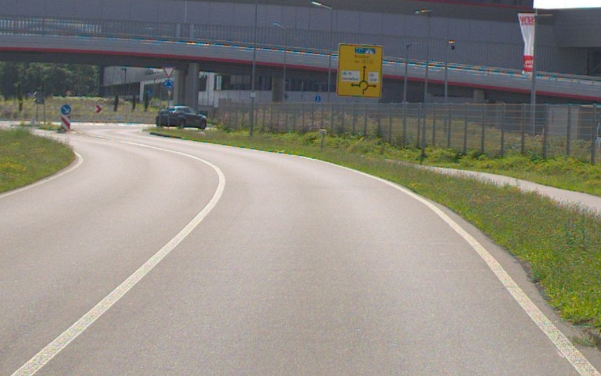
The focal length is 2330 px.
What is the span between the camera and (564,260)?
23.7m

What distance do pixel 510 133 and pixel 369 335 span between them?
192 ft

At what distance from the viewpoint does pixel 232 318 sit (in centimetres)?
1712

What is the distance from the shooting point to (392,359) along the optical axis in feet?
47.5

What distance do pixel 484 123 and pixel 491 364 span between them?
6359cm

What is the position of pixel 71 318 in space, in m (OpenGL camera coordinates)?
(-1.65, -0.93, -16.89)

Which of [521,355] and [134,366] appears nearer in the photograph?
[134,366]

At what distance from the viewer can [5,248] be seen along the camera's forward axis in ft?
80.5

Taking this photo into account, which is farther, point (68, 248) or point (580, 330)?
point (68, 248)

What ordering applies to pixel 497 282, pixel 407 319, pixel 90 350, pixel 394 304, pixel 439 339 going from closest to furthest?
pixel 90 350 < pixel 439 339 < pixel 407 319 < pixel 394 304 < pixel 497 282

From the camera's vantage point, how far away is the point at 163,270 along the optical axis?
21.8m

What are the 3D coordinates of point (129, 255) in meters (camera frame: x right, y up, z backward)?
(-1.74, -0.68, -23.89)

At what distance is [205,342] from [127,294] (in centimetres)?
393

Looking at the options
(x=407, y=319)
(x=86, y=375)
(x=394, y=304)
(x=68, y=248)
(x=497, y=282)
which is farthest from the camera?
(x=68, y=248)

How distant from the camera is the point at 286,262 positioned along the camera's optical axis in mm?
23165

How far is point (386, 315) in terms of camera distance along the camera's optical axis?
57.6 ft

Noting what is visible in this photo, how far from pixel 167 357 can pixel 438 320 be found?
10.6ft

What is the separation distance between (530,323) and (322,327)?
1.63 m

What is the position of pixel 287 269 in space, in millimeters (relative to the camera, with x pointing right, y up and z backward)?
(-121, -769, -22203)

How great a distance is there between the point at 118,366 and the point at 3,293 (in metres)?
5.25

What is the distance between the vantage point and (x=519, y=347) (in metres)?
15.3

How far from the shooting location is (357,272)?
862 inches

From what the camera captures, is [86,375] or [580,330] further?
[580,330]
